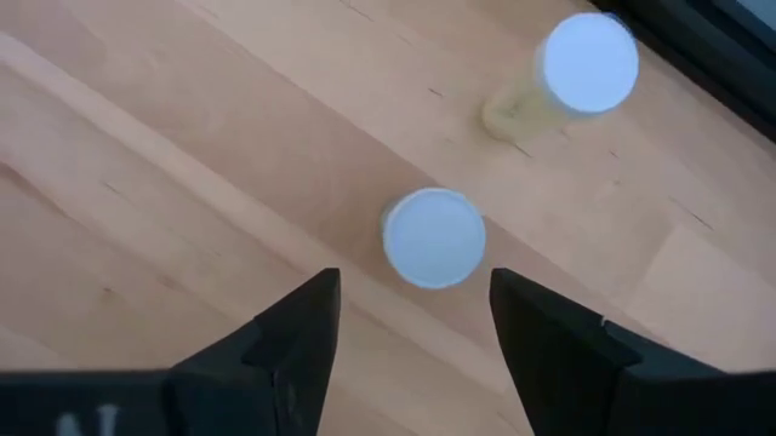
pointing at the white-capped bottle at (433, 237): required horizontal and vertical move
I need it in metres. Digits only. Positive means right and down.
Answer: 0.001, -0.016
